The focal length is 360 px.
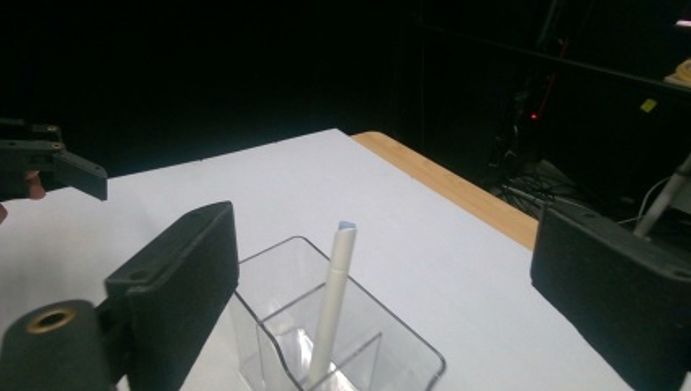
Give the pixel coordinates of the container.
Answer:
(272,338)

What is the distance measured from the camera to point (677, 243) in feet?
5.100

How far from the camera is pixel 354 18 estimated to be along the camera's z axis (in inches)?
39.89

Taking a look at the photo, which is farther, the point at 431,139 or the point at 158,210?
the point at 431,139

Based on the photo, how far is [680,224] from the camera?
5.044 ft

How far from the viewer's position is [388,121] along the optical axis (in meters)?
1.430

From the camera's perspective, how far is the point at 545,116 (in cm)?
192.3

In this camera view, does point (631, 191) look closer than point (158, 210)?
No

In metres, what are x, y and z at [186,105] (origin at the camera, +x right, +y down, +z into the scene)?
(-0.311, -0.177, 0.693)

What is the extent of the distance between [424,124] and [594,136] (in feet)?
2.612

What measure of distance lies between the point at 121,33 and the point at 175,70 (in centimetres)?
10.0

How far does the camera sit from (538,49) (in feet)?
6.028

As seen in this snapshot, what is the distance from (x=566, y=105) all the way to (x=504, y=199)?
0.570 metres

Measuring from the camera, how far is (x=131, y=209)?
415 mm

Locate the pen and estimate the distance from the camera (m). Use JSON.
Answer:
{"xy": [334, 300], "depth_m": 0.219}

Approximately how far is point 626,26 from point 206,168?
1847 mm

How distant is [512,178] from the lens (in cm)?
201.8

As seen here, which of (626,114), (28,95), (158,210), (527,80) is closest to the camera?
(158,210)

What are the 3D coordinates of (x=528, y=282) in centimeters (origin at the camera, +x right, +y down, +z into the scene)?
(19.4, 9.2, 37.1)
